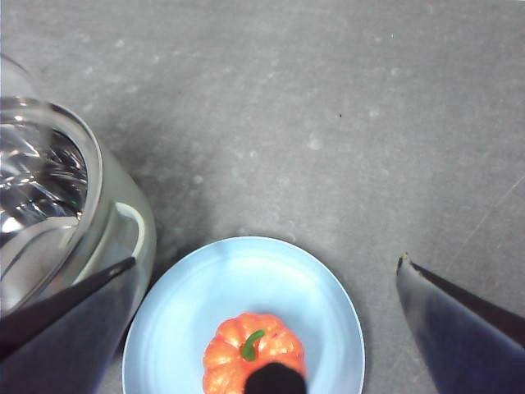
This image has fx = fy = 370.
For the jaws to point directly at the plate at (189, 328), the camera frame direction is down.
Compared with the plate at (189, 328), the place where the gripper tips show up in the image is higher.
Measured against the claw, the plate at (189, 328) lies left.
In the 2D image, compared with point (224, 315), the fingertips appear higher.
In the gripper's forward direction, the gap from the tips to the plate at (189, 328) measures 160 mm.
